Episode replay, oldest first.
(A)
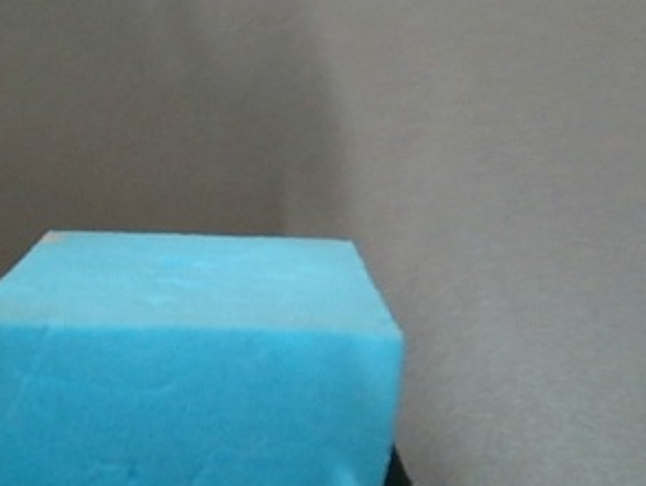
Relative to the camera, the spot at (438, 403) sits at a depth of 222mm.
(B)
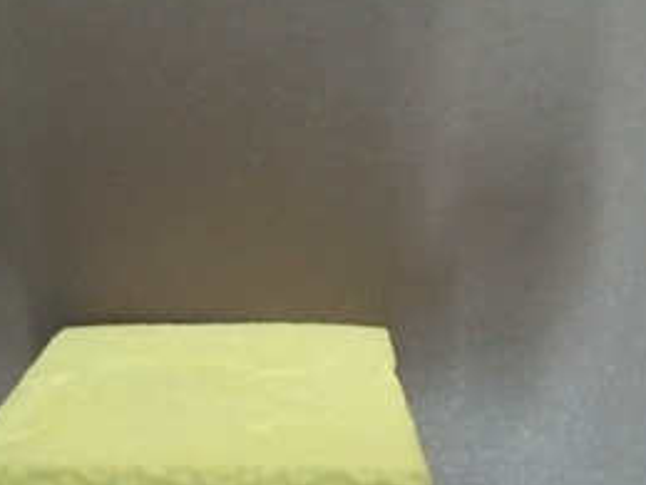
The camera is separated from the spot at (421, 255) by 172mm.
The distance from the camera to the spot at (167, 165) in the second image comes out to 170mm.
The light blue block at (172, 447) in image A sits 116mm from the camera.
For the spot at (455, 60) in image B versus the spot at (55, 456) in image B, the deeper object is the spot at (455, 60) in image B.
